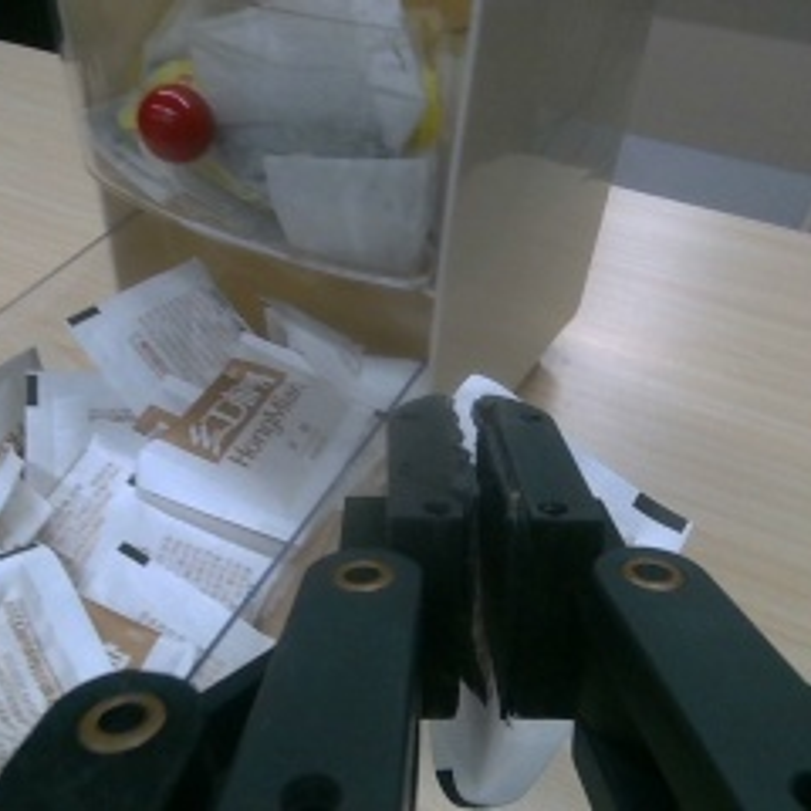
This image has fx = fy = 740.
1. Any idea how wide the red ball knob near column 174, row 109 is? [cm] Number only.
1.6
